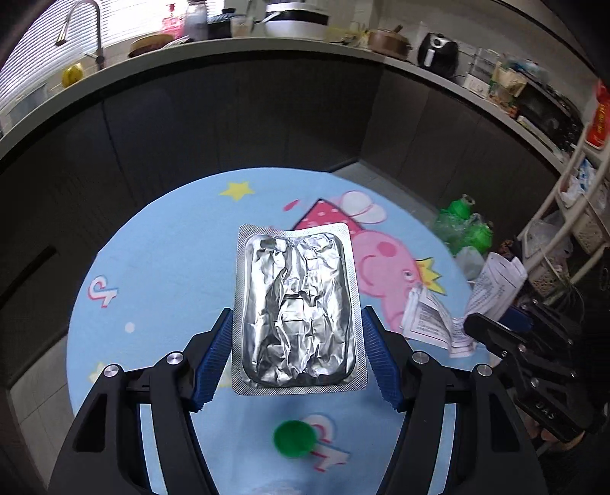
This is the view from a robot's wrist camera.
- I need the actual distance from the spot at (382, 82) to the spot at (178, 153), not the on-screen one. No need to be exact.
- 1180 millimetres
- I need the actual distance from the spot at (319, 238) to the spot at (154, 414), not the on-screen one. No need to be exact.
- 120 millimetres
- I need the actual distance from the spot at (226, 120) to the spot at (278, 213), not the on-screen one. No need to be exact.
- 571 millimetres
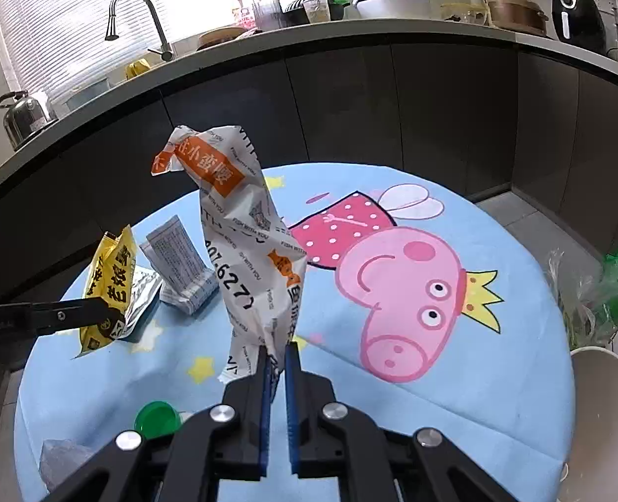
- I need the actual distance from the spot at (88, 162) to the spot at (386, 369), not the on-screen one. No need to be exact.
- 873 millimetres
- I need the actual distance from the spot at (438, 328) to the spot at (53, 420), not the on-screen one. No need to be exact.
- 341 millimetres
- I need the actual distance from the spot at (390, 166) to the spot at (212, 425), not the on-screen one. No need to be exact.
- 1037 millimetres
